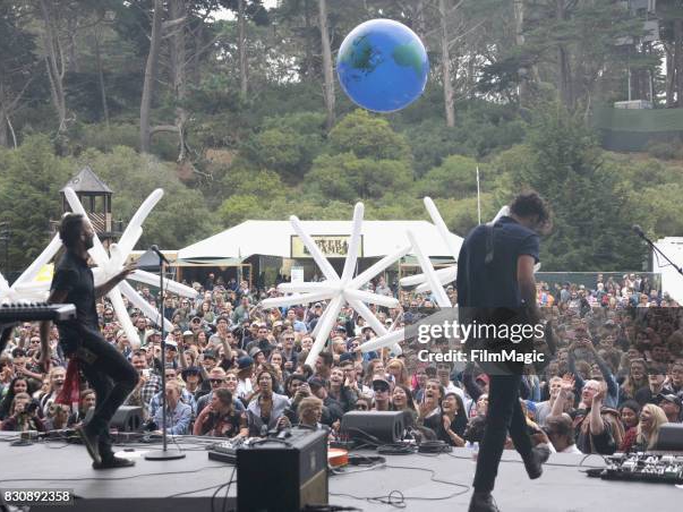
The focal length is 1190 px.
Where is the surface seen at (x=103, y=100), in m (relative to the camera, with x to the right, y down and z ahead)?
(-11.82, -7.74, 59.13)

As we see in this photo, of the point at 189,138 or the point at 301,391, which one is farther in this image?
the point at 189,138

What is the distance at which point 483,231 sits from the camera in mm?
5418

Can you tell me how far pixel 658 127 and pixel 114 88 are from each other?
27.4 metres

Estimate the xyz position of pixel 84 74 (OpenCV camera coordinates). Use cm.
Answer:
(-1283, -907, 5938)

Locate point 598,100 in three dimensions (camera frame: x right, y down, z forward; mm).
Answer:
(13517, -8187, 62525)

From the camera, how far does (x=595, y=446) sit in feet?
26.3

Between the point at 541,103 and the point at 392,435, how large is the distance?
169 feet

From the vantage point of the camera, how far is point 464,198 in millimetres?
51029

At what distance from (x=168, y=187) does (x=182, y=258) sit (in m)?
15.7

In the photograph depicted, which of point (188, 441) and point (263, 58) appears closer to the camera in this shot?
point (188, 441)

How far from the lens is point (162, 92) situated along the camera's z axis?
61.3 meters

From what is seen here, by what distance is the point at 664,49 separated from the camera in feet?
213

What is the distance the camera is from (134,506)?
18.0ft

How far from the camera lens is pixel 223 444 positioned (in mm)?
7039

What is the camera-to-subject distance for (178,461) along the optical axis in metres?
6.77

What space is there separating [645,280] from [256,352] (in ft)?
59.4

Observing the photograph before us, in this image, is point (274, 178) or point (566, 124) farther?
point (274, 178)

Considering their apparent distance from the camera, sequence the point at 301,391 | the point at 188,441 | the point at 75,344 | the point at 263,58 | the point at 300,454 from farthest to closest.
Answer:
the point at 263,58 → the point at 301,391 → the point at 188,441 → the point at 75,344 → the point at 300,454

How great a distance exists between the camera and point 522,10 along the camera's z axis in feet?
206

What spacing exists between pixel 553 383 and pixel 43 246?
33.4 meters

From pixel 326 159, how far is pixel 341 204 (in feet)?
17.5

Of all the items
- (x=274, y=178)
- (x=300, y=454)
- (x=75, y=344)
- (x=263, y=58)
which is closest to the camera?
(x=300, y=454)
